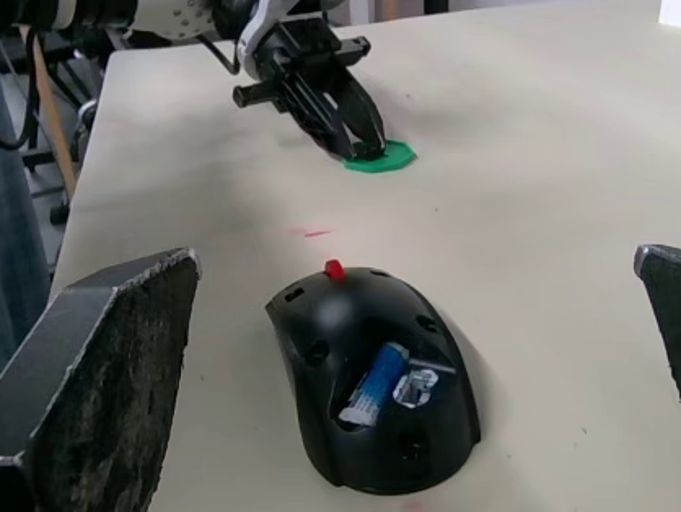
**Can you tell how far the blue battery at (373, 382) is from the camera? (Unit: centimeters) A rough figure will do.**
21 cm

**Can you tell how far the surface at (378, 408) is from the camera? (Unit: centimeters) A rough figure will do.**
20 cm

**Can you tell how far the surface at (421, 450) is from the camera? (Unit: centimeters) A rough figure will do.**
19 cm

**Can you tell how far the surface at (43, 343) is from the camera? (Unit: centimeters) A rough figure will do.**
7 cm

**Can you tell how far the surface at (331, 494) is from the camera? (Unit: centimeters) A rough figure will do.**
20 cm

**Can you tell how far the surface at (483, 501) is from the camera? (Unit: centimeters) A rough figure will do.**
20 cm

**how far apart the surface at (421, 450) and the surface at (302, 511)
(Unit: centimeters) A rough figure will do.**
4 cm

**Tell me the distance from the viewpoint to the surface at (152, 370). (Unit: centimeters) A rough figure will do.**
8 cm

